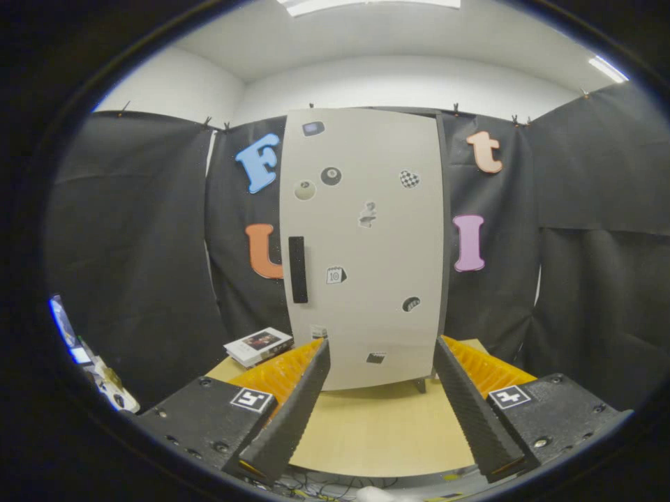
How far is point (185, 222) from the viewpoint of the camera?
104.3cm

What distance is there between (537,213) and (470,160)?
47.3 cm

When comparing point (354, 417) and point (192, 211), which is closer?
point (354, 417)

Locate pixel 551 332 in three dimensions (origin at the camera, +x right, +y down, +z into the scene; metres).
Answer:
(1.021, 0.468, 0.624)

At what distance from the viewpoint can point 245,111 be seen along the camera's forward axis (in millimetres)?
1253

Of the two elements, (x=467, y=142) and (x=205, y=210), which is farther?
(x=205, y=210)

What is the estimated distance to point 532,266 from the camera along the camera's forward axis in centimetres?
80.7

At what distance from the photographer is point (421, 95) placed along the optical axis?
0.93m

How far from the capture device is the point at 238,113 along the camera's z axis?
126.8 cm

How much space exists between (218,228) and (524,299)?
1731 mm

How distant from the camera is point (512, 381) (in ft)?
0.21

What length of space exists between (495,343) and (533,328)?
24.6 cm

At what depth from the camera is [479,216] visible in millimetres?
899

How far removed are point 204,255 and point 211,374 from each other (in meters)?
0.76

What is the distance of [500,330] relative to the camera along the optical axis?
2.893 ft

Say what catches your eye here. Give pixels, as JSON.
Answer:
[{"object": "closed cabinet door", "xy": [367, 244]}, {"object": "light wooden table", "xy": [374, 432]}]

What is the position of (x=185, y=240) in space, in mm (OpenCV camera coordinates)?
(-845, -66, 1047)

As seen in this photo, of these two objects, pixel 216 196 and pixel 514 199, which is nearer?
pixel 514 199
